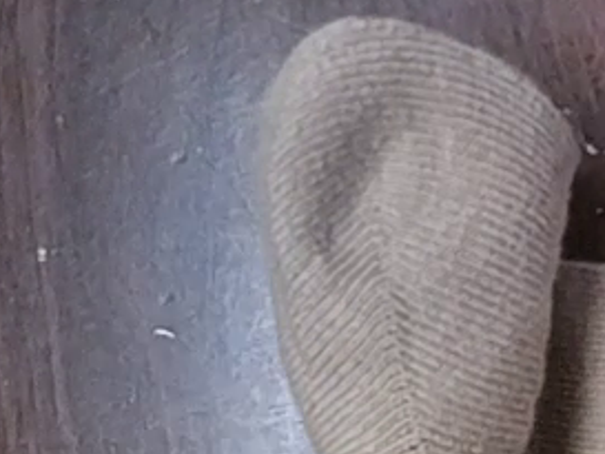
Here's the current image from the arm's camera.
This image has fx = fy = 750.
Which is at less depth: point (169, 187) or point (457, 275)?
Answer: The nearer one is point (457, 275).
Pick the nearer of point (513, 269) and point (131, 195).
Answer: Point (513, 269) is closer to the camera.
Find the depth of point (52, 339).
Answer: The camera is 13.8 cm from point (52, 339).
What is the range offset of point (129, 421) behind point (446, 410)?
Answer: Roughly 4.9 cm farther from the camera.
